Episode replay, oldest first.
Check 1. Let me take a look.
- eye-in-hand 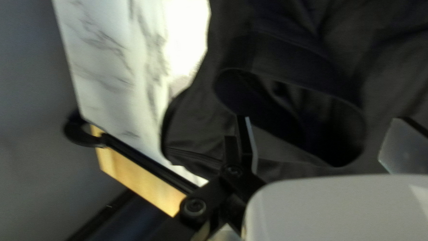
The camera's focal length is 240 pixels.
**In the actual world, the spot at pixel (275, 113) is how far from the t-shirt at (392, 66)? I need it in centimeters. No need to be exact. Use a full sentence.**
The spot at pixel (275, 113) and the t-shirt at (392, 66) are 9 cm apart.

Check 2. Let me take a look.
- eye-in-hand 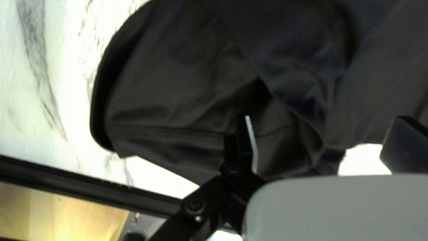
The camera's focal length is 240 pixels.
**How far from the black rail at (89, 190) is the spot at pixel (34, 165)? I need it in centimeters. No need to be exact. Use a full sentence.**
The direct distance between the spot at pixel (34, 165) and the black rail at (89, 190) works out to 5 cm.

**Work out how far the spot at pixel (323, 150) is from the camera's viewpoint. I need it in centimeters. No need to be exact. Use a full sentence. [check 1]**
The spot at pixel (323, 150) has a depth from the camera of 20 cm.

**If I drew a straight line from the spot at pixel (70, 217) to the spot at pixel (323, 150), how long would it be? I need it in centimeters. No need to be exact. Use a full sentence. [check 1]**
The 3D distance between the spot at pixel (70, 217) and the spot at pixel (323, 150) comes to 67 cm.

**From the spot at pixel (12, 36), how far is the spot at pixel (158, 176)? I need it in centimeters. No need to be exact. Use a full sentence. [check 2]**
The real-world distance between the spot at pixel (12, 36) and the spot at pixel (158, 176) is approximately 16 cm.

